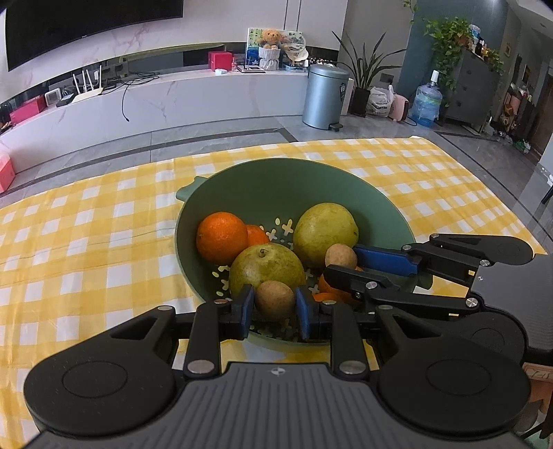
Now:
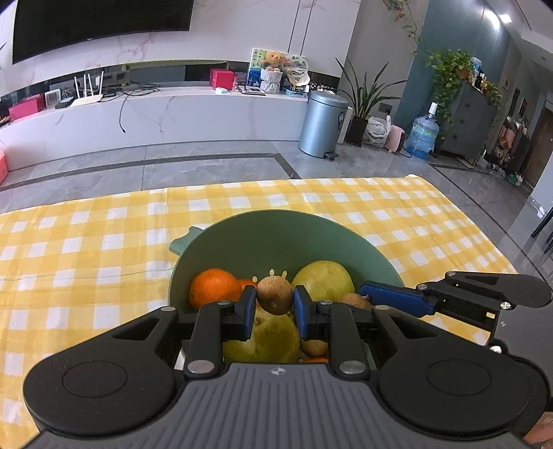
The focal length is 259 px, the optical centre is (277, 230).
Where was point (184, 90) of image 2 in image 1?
[183, 75]
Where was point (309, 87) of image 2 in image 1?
[308, 62]
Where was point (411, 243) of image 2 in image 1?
[415, 195]
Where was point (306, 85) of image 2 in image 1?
[305, 59]
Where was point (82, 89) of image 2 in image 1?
[82, 85]
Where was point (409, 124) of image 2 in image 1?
[412, 93]
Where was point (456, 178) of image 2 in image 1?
[463, 145]
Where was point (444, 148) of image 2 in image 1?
[449, 116]
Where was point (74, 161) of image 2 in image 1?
[80, 155]
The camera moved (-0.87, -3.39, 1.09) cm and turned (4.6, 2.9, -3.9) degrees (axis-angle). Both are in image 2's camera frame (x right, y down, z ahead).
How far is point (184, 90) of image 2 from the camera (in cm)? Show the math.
Same point in image 1: (183, 75)
Lens distortion: too large to triangulate
Depth ≈ 131.5 cm
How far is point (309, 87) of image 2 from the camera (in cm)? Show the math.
Same point in image 1: (308, 62)
Lens distortion: too large to triangulate
Depth ≈ 160.8 cm
